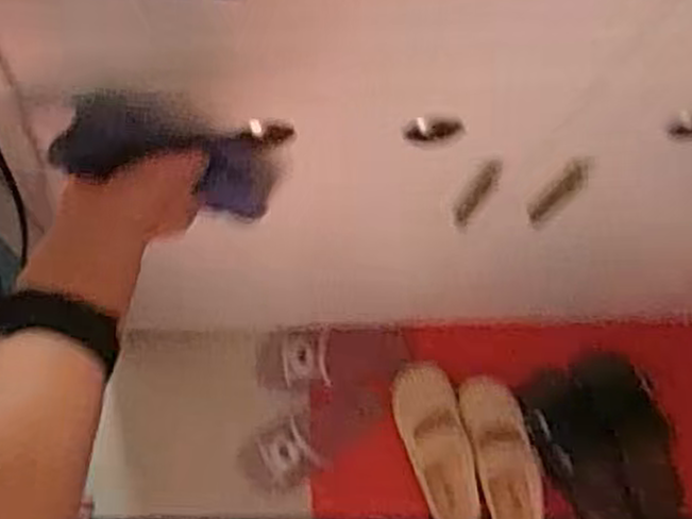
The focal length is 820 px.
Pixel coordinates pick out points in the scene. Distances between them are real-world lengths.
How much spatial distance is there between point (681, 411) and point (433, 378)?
0.39 m

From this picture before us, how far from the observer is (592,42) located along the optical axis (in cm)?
44.2

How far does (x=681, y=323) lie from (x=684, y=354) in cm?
5.7

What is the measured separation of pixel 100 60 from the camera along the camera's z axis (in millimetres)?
412

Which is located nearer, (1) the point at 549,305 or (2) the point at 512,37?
(2) the point at 512,37

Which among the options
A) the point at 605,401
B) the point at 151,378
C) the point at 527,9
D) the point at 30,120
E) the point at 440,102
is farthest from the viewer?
the point at 605,401

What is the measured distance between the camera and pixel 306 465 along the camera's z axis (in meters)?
1.14

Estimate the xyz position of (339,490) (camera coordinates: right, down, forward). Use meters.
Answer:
(-0.015, 0.312, 1.168)

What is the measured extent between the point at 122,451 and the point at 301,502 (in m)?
0.25

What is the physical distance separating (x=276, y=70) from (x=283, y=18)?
2.13 inches

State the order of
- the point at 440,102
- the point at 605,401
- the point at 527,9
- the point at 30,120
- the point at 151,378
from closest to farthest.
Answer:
the point at 527,9
the point at 30,120
the point at 440,102
the point at 151,378
the point at 605,401

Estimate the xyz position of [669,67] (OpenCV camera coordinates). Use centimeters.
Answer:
(17.5, -10.7, 47.6)

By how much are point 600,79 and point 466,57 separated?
8.4cm

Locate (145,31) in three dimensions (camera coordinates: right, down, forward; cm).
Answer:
(-10.1, -11.4, 39.4)

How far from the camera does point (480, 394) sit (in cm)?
115.2

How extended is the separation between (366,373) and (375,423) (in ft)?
0.22

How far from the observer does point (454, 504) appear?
1.15m

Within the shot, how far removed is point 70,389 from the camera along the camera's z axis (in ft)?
1.17

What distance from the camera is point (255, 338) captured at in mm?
1131

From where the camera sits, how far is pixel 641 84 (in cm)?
49.5

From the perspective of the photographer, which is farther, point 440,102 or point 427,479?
point 427,479

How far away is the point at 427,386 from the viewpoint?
45.42 inches

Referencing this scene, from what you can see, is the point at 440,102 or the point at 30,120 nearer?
the point at 30,120
